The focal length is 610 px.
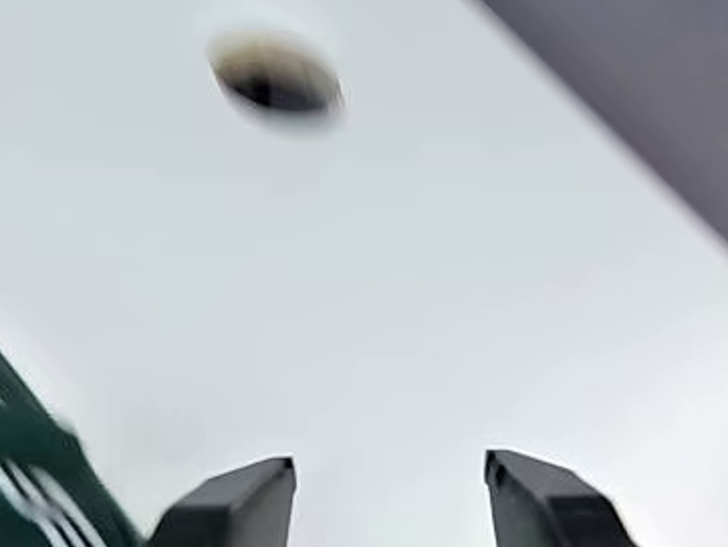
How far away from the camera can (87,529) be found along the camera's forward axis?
0.17m

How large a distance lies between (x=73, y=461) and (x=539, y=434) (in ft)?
0.52

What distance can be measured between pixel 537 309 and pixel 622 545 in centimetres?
20.2

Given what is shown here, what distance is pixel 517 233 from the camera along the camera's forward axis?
0.923 feet

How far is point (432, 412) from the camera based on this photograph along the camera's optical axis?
218mm

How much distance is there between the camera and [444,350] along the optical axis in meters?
0.24

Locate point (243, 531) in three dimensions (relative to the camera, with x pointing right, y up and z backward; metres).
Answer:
(-0.015, -0.031, -0.071)

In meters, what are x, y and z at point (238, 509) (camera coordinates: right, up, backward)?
(-0.016, -0.029, -0.074)

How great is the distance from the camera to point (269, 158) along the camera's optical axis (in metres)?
0.27

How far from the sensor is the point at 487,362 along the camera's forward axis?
9.33 inches

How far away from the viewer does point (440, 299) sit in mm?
249

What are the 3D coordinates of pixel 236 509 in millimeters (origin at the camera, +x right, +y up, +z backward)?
(-16, -29, -73)

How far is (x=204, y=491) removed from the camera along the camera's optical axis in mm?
81

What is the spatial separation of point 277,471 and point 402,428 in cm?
12.8

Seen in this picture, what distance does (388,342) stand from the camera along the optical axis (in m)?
0.23

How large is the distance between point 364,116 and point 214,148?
7.2cm
